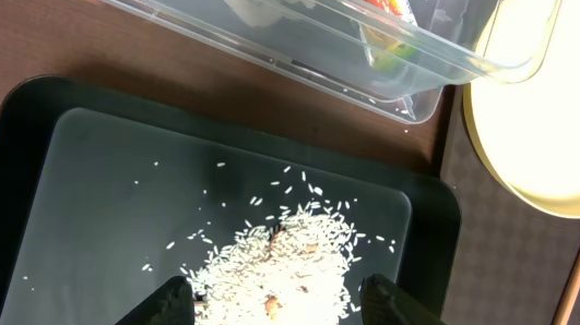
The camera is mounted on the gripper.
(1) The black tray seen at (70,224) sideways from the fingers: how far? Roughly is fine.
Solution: My estimate is 12 centimeters to the left.
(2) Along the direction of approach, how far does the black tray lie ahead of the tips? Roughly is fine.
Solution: 11 centimeters.
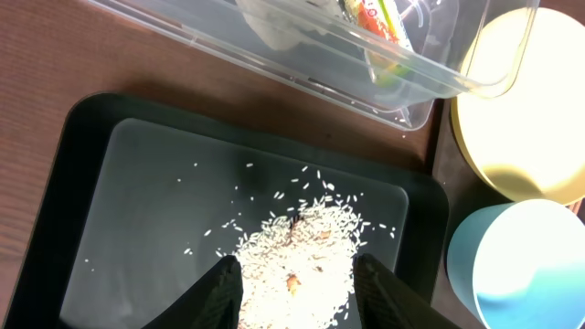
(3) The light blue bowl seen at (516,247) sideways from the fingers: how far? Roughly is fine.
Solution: My estimate is 21 centimeters to the right.
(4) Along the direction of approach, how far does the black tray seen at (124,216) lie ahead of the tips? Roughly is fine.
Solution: 11 centimeters.
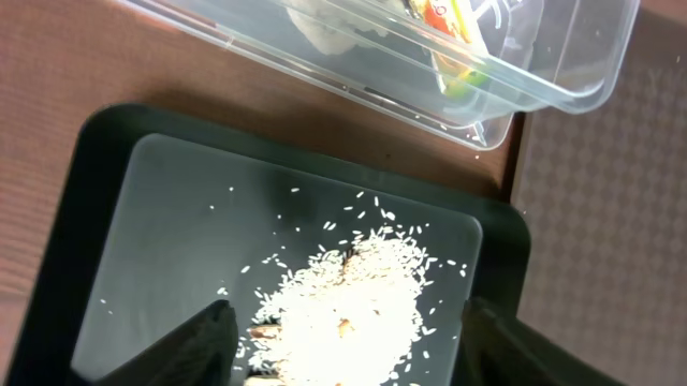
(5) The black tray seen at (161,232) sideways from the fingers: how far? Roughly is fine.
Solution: My estimate is 12 centimeters to the left.
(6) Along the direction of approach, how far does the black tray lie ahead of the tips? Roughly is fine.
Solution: 11 centimeters.
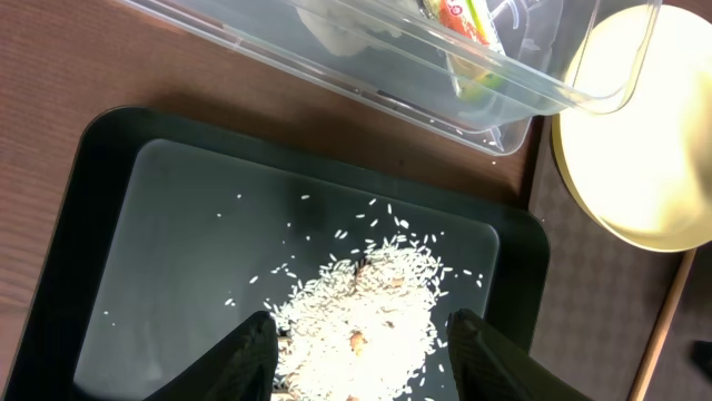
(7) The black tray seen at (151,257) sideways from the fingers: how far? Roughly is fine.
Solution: My estimate is 12 centimeters to the left.
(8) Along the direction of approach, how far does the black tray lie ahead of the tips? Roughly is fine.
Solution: 11 centimeters.
